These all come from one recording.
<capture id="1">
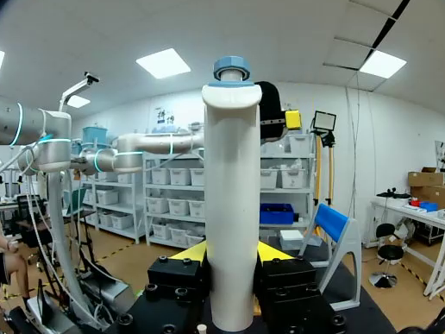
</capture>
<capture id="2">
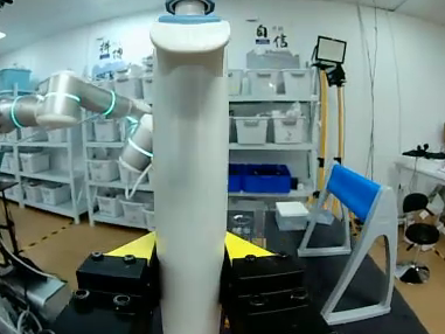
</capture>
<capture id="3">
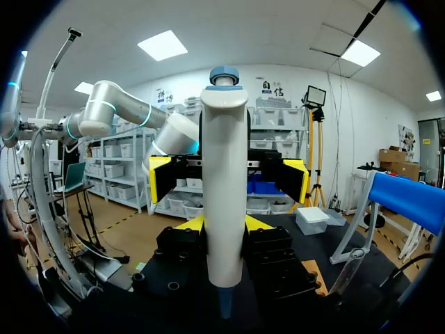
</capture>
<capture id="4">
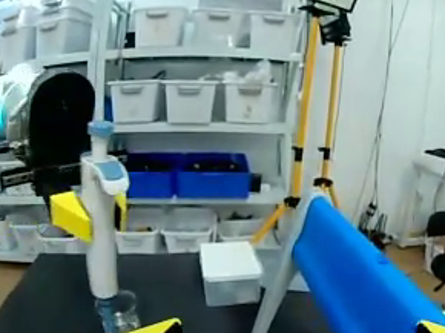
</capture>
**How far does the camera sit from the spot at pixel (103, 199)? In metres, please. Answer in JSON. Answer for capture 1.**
{"result_m": 2.79}

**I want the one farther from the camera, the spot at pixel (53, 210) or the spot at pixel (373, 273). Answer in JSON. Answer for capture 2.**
{"result": "spot at pixel (53, 210)"}

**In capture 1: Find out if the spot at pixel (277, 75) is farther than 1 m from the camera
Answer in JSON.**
{"result": true}

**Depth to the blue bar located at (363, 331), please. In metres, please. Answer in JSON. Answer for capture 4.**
{"result_m": 0.16}

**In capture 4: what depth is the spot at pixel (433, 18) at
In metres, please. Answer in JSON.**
{"result_m": 2.19}

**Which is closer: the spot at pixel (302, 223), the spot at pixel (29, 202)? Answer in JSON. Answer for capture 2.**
{"result": "spot at pixel (302, 223)"}

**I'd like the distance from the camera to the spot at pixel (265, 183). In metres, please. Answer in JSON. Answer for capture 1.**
{"result_m": 2.06}

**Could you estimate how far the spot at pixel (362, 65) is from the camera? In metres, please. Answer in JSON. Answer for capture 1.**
{"result_m": 1.63}

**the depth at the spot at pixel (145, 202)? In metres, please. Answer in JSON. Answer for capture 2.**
{"result_m": 2.48}

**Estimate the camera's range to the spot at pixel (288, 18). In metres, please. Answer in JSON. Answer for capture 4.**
{"result_m": 1.67}

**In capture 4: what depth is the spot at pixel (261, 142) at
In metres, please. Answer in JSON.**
{"result_m": 2.36}

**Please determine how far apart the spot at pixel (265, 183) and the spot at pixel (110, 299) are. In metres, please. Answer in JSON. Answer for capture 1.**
{"result_m": 1.91}

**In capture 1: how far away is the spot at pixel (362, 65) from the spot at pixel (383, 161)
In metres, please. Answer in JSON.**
{"result_m": 1.61}

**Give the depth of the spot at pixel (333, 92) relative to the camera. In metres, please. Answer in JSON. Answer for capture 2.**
{"result_m": 2.42}

